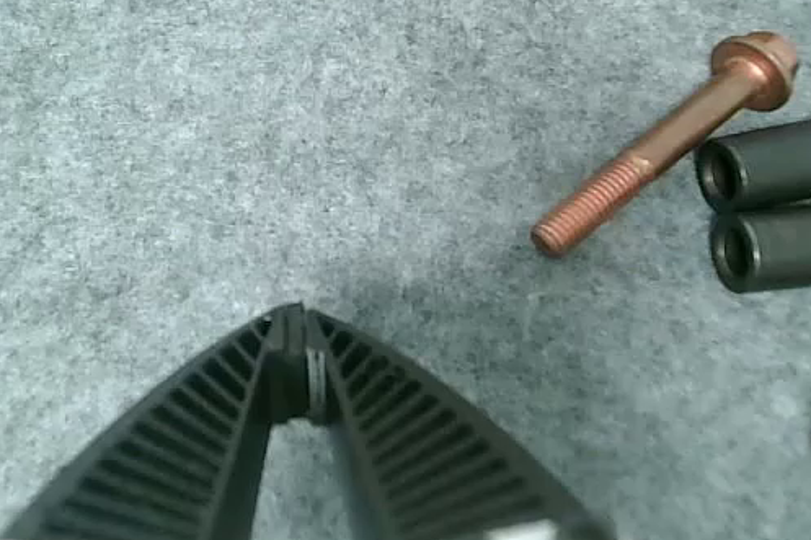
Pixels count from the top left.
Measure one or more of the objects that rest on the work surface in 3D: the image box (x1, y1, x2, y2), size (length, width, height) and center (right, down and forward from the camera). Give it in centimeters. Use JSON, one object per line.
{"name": "copper flange bolt", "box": [530, 31, 798, 256], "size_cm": [7.3, 1.9, 1.7], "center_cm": [5.9, -2.7, 17.3]}

